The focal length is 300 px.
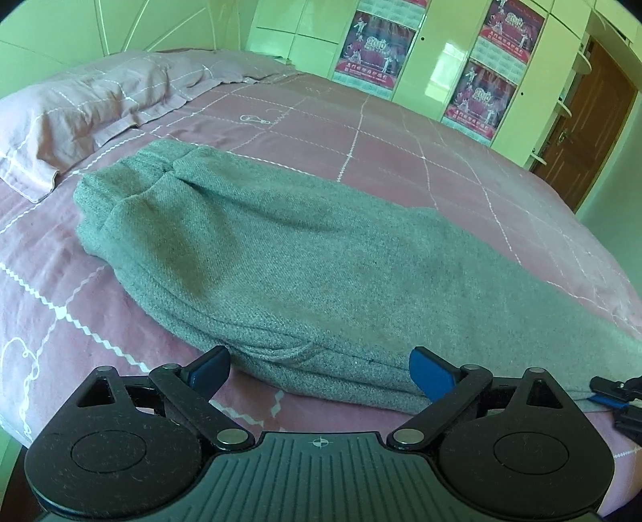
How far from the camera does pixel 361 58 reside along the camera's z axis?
149.6 cm

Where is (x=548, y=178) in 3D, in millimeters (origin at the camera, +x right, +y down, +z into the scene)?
(2100, -920, 2084)

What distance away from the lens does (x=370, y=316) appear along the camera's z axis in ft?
0.693

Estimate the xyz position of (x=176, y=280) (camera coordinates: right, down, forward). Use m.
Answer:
(-0.083, 0.001, 0.163)

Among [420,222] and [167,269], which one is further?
[420,222]

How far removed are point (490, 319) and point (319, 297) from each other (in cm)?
17.3

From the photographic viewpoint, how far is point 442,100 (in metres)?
1.588

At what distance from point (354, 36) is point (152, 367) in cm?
200.1

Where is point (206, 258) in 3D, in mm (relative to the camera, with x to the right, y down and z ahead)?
(-78, -14, 198)

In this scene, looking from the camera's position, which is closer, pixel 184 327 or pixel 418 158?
pixel 184 327

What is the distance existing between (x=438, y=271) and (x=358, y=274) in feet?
0.312

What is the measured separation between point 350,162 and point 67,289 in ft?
1.379

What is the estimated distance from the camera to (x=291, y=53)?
1523 mm

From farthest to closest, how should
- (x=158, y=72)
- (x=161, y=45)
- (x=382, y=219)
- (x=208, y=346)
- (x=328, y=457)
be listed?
(x=161, y=45)
(x=158, y=72)
(x=382, y=219)
(x=208, y=346)
(x=328, y=457)

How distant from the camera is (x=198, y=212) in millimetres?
216

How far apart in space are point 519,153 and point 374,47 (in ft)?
4.082

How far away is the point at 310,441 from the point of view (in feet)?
0.202

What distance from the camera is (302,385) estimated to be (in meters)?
0.159

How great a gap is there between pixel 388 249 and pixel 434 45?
1.881m

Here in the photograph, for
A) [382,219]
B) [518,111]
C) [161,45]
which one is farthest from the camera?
[518,111]

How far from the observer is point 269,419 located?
0.147 m

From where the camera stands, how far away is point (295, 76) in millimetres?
1063
